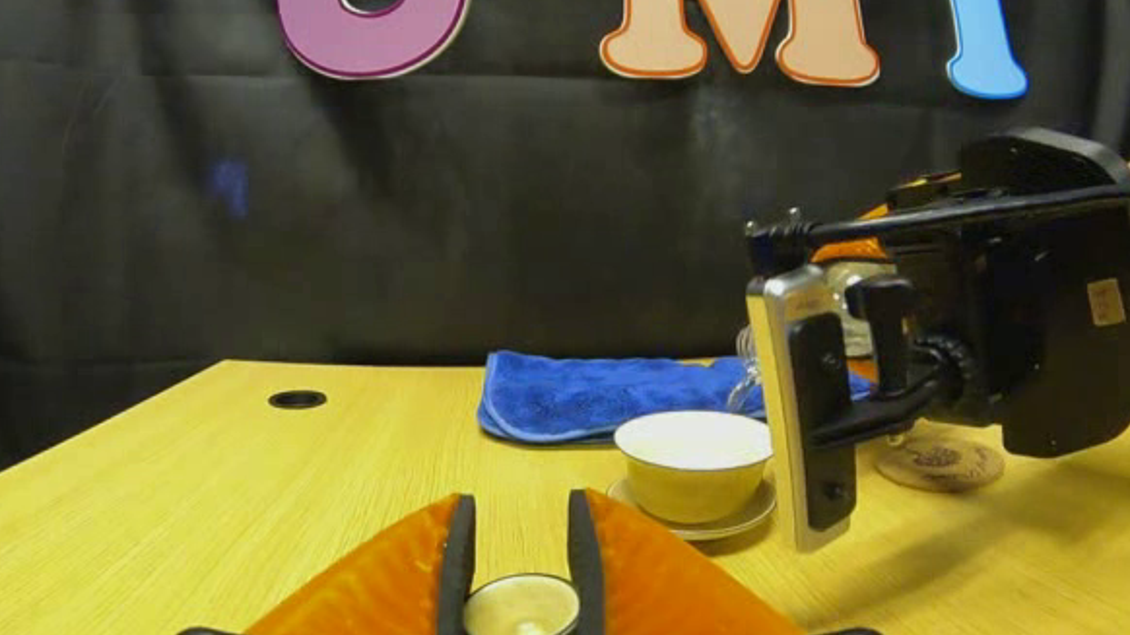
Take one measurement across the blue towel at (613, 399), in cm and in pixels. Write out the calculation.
True size ≈ 17.5 cm
Endpoints: (482, 397), (725, 401)
Size in pixels = √((725 − 482)² + (401 − 397)²) = 243 px
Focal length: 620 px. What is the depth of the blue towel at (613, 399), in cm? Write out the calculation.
Distance = focal length × true size / size in pixels = 620 × 17.5 / 243 = 44.7 cm
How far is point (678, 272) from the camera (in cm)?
62.5
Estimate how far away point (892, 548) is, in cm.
22.5
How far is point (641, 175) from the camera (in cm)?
61.0
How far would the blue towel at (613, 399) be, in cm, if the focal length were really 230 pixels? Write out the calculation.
Distance = focal length × true size / size in pixels = 230 × 17.5 / 243 = 16.6 cm
